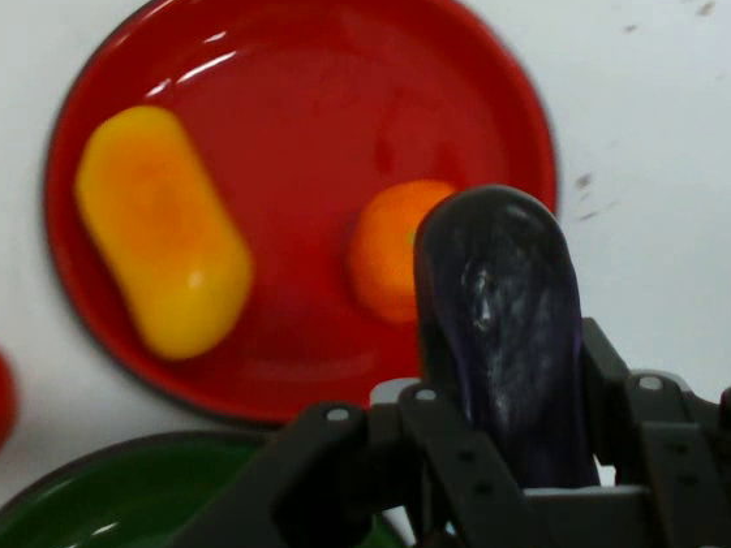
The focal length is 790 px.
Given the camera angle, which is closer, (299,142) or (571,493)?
(571,493)

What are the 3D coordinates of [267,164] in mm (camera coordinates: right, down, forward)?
(-50, -56, 404)

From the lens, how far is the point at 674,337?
384 millimetres

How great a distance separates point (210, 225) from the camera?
0.348 m

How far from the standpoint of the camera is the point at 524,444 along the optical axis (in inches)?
6.50

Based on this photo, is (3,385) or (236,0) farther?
(236,0)

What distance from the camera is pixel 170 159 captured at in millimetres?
357

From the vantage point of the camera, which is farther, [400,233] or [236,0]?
[236,0]

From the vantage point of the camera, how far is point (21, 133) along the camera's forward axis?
410 mm

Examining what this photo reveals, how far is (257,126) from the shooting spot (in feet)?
1.346

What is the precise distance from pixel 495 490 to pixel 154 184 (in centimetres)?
27.4

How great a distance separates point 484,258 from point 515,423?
37 millimetres

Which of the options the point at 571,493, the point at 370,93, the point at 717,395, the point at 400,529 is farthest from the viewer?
the point at 370,93

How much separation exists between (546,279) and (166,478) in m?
0.220

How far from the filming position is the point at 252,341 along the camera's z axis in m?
0.373

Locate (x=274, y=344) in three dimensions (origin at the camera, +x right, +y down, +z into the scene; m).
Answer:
(-0.043, 0.033, 0.373)

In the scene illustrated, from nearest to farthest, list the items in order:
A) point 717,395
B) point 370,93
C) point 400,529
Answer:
point 400,529 → point 717,395 → point 370,93

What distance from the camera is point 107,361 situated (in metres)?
0.374

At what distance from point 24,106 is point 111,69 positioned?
2.33 inches

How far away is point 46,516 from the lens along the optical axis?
0.325m

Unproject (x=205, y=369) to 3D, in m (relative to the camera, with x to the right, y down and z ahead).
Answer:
(-0.073, 0.044, 0.364)

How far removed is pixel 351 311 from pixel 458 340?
208 millimetres

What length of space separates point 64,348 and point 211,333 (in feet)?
0.264
